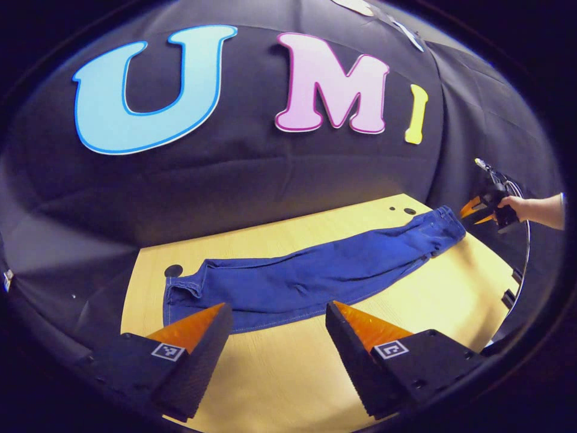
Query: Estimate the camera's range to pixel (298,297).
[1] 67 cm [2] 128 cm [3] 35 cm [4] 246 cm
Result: 3
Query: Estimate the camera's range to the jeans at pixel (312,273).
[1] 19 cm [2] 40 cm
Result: 2
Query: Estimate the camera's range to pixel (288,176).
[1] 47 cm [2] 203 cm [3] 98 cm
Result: 1
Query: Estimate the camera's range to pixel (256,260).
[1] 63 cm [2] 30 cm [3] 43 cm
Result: 3
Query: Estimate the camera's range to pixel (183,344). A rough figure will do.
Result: 7 cm.
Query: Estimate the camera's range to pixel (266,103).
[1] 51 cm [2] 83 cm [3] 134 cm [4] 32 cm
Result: 4
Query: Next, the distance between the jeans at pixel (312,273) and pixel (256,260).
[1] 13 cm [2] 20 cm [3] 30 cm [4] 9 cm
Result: 1
